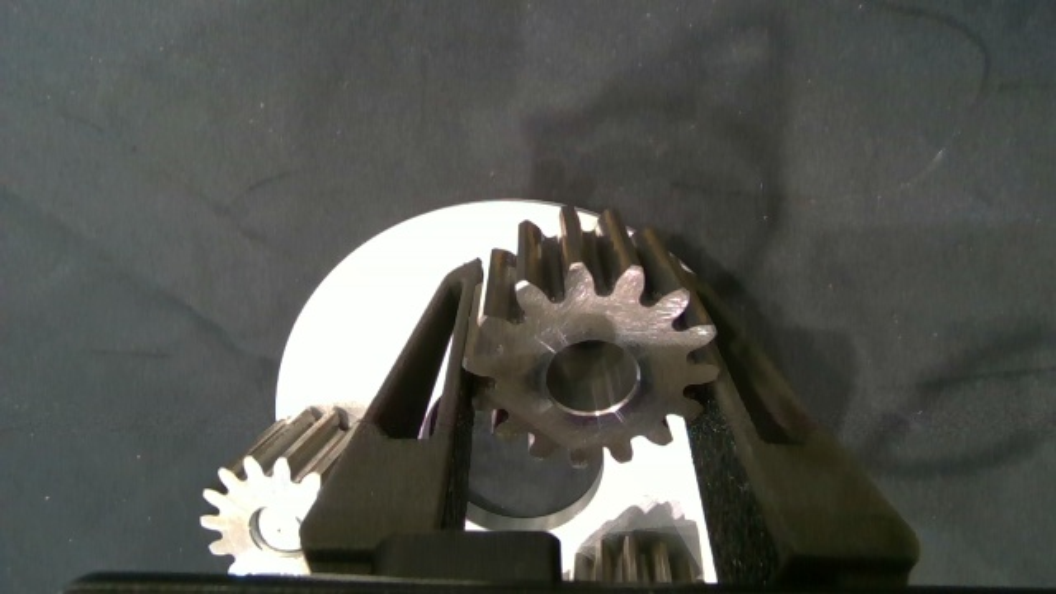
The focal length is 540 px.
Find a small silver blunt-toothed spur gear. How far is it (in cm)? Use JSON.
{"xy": [591, 330], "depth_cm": 8.9}
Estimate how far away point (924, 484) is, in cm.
14.0
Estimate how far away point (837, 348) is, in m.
0.133
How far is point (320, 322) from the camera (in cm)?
14.5
